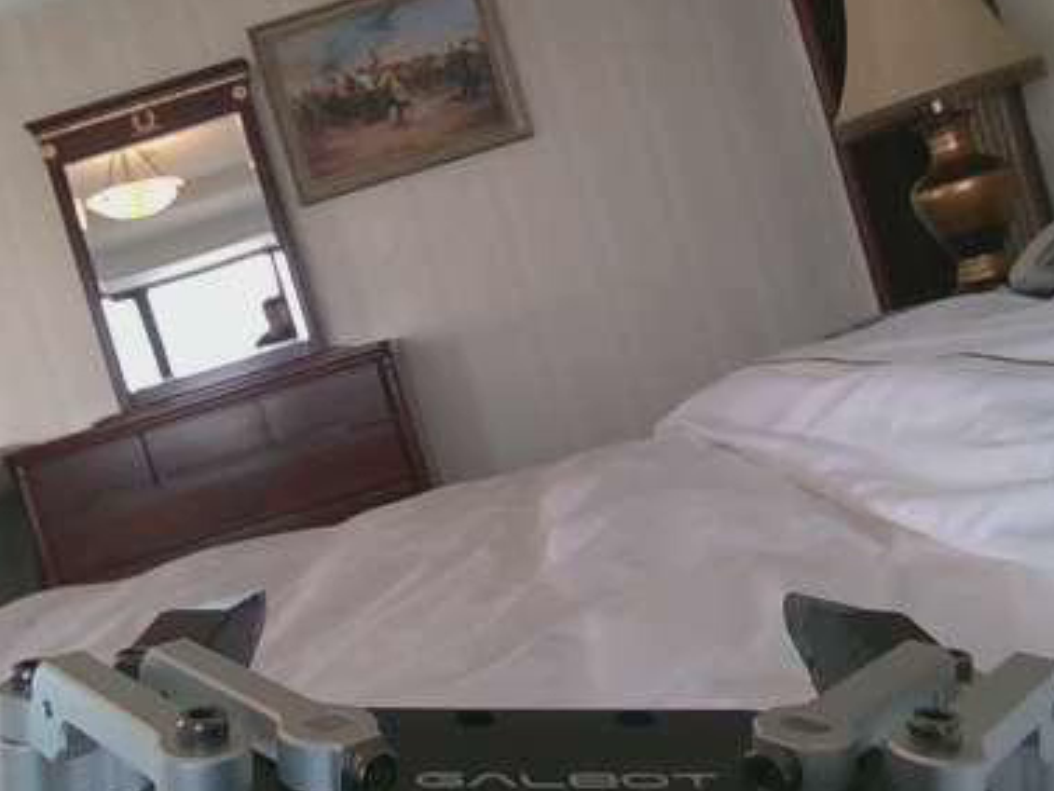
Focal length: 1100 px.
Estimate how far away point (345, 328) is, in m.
3.466
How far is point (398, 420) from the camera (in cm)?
302.9
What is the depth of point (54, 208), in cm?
343.8
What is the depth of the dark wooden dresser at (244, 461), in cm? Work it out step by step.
True size ≈ 109.7 cm
Edge pixels: (33, 527), (409, 411)
Size in the image = √((409 - 33)² + (527 - 411)²) = 393 px
Depth = focal length · true size / size in the image = 1100 · 109.7 / 393 = 307.0 cm
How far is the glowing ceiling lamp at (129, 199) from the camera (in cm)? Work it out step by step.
True size ≈ 20.9 cm
Edge pixels: (117, 220), (152, 163)
Size in the image = √((152 - 117)² + (220 - 163)²) = 67 px
Depth = focal length · true size / size in the image = 1100 · 20.9 / 67 = 343.1 cm
